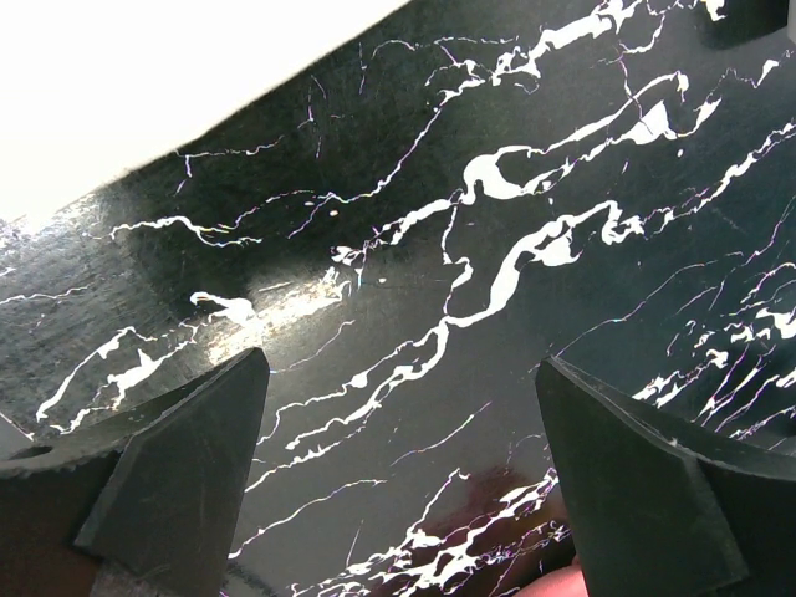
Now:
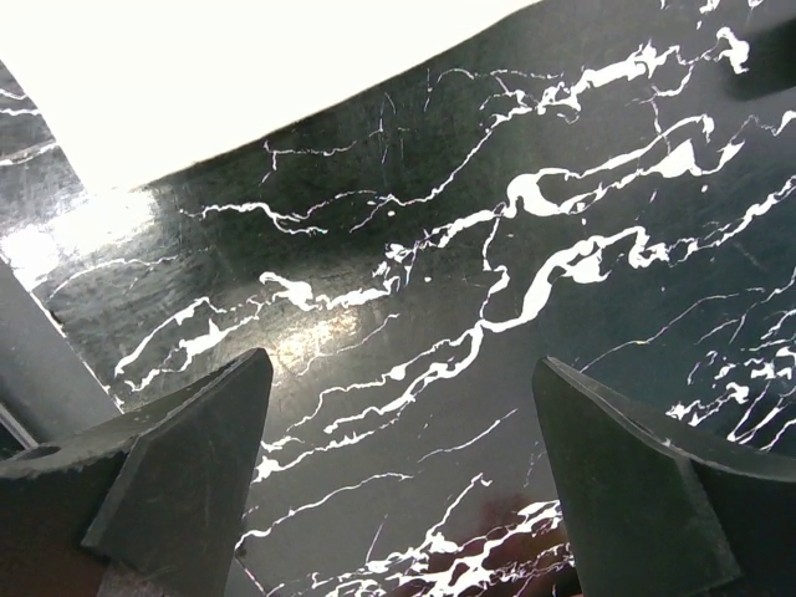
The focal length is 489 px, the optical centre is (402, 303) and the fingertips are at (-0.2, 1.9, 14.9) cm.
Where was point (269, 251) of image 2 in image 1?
[197, 269]
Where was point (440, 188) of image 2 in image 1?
[387, 179]
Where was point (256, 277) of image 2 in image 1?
[187, 299]
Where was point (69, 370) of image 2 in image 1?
out of view
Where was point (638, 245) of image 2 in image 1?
[611, 220]
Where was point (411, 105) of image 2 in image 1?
[343, 87]
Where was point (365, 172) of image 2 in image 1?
[297, 169]
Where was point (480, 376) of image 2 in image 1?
[449, 373]
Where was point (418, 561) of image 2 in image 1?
[400, 558]
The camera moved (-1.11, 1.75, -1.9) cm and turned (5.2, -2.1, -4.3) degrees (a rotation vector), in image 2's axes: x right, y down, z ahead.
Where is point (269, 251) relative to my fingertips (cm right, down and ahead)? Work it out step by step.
Match in image 1: (197, 269)
Lens distortion: small
Without the rotation = (197, 269) rotated by (-5.2, 2.1, 4.3) degrees = (220, 299)
Disparity in x = 220 - 269 = -49 px
Pixels from centre = 220 - 402 = -182 px
Depth = (focal length * move right - pixels from centre * move ahead) / disparity = (489 * (-1.11) - (-182) * (-1.9)) / (-49) = (-542.79 - 345.8) / (-49) = -888.59 / (-49) = 18.1 cm
Right of the camera = (x - centre x) * depth / focal length = (269 - 402) * 18.1 / 489 = -4.9 cm
Down from the camera = (y - centre y) * depth / focal length = (251 - 303) * 18.1 / 489 = -1.9 cm
Offset = (right, down, depth) - fingertips = (-4.9, -1.9, 18.1) - (-0.2, 1.9, 14.9) = (-4.7, -3.8, 3.2) cm
Between the fingers? no
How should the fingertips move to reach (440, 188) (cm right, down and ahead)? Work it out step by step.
Match in image 1: (387, 179)
Lens distortion: small
Without the rotation = (387, 179) rotated by (-5.2, 2.1, 4.3) degrees = (413, 225)
Disparity in y = 225 - 188 = 37 px
Pixels from centre = 225 - 303 = -78 px
Depth = (focal length * move down - pixels from centre * move ahead) / disparity = (489 * 1.75 - (-78) * (-1.9)) / 37 = (855.75 - 148.2) / 37 = 707.55 / 37 = 19.1 cm
Right of the camera = (x - centre x) * depth / focal length = (440 - 402) * 19.1 / 489 = 1.5 cm
Down from the camera = (y - centre y) * depth / focal length = (188 - 303) * 19.1 / 489 = -4.5 cm
Offset = (right, down, depth) - fingertips = (1.5, -4.5, 19.1) - (-0.2, 1.9, 14.9) = (1.7, -6.4, 4.2) cm
Between the fingers? no
